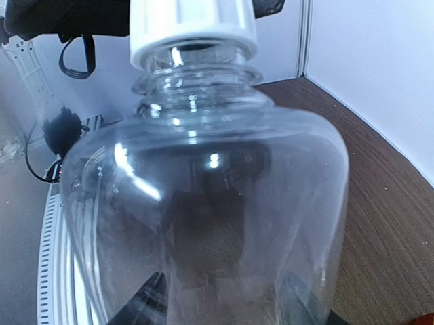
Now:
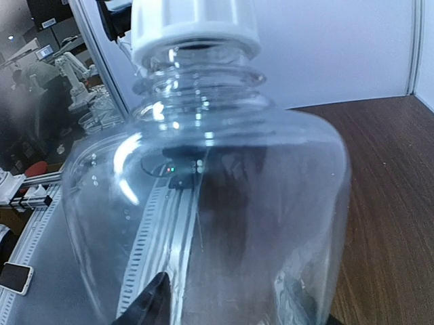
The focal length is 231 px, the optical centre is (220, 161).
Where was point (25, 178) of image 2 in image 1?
out of view
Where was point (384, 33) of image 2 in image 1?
[272, 21]
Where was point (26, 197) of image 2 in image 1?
out of view
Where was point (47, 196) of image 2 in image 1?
out of view
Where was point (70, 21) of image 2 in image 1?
out of view
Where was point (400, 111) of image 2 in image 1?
[291, 93]
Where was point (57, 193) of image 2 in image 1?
out of view
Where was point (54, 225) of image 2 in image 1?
out of view
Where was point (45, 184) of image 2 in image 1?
out of view
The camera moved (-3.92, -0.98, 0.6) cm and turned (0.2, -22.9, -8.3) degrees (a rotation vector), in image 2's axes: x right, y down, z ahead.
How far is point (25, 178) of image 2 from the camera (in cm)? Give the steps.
Same point in image 1: out of view, so can't triangulate
Estimated depth ≈ 69.5 cm
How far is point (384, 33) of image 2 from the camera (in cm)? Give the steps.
Same point in image 1: (272, 21)
Lens distortion: too large to triangulate
Estimated depth ≈ 50.2 cm
